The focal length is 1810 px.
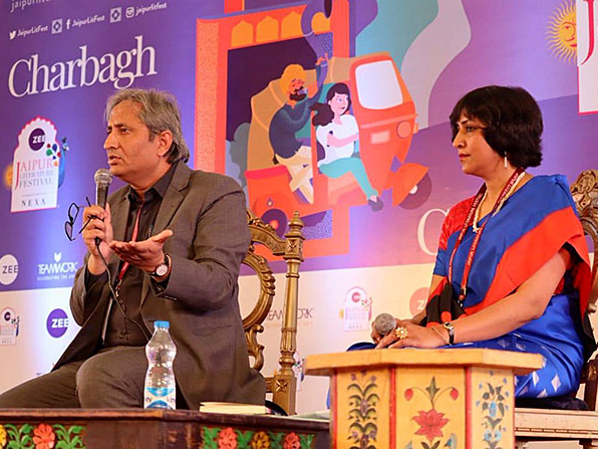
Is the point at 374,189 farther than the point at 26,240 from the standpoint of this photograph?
No

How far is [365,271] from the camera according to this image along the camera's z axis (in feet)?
22.4

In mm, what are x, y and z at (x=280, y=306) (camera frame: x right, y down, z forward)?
(-74, 327, 7199)

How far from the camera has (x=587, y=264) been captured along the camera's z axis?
4317 mm

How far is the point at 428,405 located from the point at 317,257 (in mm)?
4491

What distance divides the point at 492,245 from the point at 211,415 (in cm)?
139

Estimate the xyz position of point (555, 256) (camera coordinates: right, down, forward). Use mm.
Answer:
(604, 76, 4271)

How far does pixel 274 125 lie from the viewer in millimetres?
7306

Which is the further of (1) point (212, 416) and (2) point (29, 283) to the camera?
(2) point (29, 283)

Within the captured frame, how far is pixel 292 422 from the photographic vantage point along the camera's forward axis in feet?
11.7

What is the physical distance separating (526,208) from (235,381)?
917 mm

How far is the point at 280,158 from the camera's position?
725 cm

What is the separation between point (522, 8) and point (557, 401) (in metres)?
2.62

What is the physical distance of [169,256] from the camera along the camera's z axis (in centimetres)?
435

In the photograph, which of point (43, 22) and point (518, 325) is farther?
point (43, 22)

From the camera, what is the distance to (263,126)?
24.2ft

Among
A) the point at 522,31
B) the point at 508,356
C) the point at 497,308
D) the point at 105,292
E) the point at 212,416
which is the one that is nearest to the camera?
the point at 508,356

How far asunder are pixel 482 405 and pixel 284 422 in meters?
1.03

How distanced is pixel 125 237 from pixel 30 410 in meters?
1.83

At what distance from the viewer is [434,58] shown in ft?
22.1

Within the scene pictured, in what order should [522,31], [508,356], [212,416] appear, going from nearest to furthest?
[508,356], [212,416], [522,31]

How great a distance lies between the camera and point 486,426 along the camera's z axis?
8.35 feet

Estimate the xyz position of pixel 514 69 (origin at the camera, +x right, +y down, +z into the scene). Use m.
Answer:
(0.76, -0.55, 6.43)
